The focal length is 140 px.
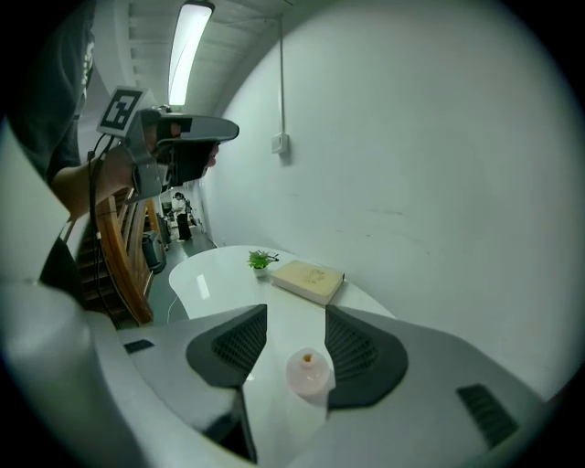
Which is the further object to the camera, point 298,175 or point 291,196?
point 291,196

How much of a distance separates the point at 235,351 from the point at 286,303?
1.125ft

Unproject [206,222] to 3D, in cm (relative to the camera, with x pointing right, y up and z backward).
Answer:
(-215.1, 31.4, -306.6)

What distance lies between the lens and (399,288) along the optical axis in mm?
355

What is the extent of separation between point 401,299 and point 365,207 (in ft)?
1.05

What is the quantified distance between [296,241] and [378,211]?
413 mm

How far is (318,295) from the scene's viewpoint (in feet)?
1.18

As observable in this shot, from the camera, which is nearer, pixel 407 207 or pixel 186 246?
pixel 407 207

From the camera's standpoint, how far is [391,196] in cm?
33.4

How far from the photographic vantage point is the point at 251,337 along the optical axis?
8.2 centimetres

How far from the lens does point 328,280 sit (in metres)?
0.41

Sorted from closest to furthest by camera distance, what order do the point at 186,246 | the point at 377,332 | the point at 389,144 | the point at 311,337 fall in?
the point at 377,332 < the point at 311,337 < the point at 389,144 < the point at 186,246

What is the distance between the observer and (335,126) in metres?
0.40

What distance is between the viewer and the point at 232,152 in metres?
1.11

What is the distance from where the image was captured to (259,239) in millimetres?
1013

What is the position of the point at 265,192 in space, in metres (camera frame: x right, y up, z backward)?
(-0.171, 0.264, -0.818)

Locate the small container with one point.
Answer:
(309, 373)

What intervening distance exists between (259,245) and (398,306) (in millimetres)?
925
